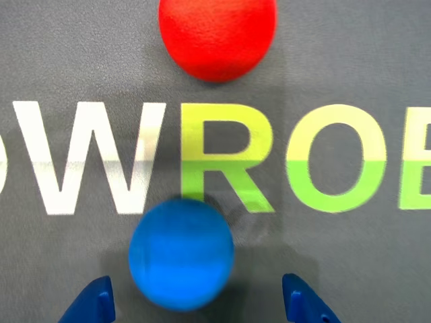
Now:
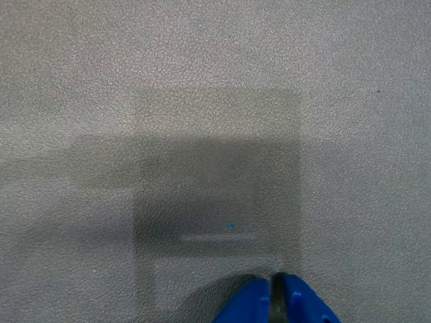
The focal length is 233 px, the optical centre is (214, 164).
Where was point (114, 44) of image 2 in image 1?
out of view
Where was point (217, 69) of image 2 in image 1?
out of view
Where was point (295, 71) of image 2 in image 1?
out of view
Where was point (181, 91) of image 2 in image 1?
out of view
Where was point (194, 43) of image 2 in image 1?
out of view
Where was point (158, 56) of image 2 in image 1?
out of view
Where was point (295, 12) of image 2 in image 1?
out of view
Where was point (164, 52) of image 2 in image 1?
out of view
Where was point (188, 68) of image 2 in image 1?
out of view
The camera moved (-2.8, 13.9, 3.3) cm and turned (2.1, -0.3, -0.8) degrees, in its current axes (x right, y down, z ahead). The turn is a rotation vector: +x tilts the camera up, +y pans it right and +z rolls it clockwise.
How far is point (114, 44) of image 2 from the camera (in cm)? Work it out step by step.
Same point in image 1: out of view, so can't triangulate
Estimated depth ≈ 4.3 cm
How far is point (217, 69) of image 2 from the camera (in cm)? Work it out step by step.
Same point in image 1: out of view, so can't triangulate
Estimated depth ≈ 4.5 cm
